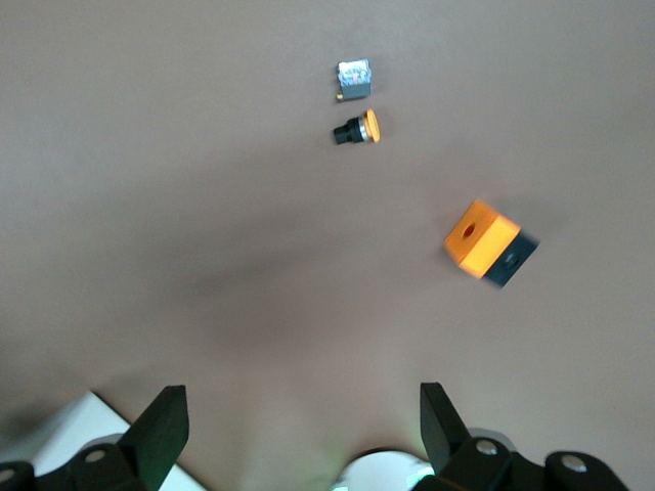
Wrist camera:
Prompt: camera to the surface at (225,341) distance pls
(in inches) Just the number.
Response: 23.4

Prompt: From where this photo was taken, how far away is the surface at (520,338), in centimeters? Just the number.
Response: 59.8

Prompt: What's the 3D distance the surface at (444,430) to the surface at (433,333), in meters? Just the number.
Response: 0.499

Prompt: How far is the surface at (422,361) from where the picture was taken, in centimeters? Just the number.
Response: 61.2

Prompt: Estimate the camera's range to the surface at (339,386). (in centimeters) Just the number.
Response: 62.8

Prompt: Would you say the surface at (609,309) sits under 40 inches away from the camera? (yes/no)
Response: Yes.

